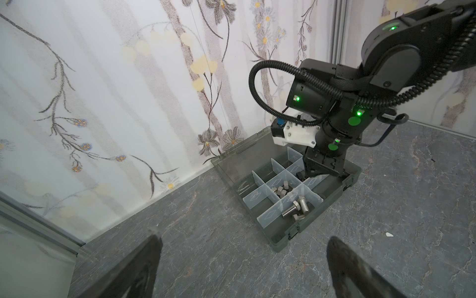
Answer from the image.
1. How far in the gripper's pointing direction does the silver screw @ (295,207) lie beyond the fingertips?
Still 245mm.
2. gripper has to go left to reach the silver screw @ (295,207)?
no
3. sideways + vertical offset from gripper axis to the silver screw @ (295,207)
It's 134mm to the right and 226mm down in the gripper's frame.
